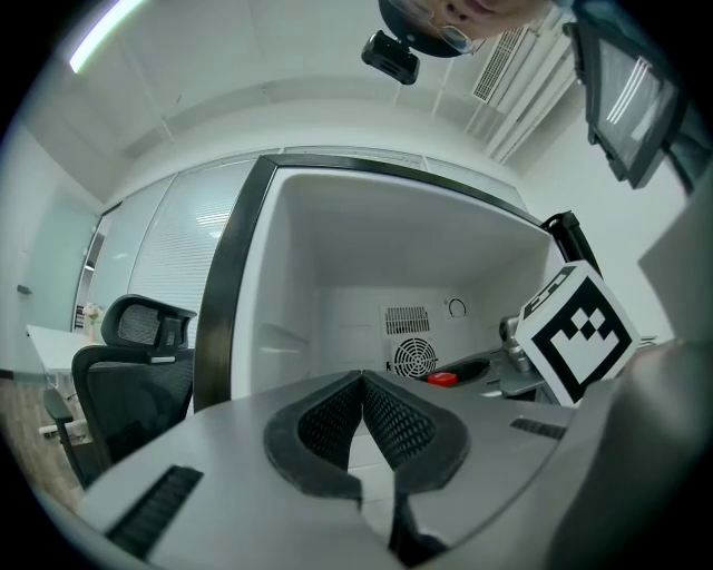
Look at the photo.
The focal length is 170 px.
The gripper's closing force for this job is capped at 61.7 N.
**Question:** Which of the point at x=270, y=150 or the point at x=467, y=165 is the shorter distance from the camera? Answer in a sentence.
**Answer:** Between the point at x=270, y=150 and the point at x=467, y=165, the lens is nearest to the point at x=270, y=150.

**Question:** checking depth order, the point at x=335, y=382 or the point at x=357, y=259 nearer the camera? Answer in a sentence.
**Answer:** Of the point at x=335, y=382 and the point at x=357, y=259, nearest the camera position is the point at x=335, y=382.

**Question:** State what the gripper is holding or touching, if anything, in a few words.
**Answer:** Nothing that can be seen

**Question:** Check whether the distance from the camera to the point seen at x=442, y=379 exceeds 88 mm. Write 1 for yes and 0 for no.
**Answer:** 1

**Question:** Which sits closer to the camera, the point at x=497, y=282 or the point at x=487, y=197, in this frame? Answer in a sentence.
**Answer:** Of the point at x=497, y=282 and the point at x=487, y=197, the camera is closer to the point at x=487, y=197.

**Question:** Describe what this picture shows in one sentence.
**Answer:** A fisheye view shows a gripper with dark textured fingers in front of an open white compartment with vents at the back, with an office chair to the left and part of a person's face at the top.

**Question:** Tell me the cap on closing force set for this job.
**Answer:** The closing force is capped at 61.7 N.

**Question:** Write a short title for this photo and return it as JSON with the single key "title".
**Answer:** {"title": "Gripper Facing an Open White Compartment in an Office"}

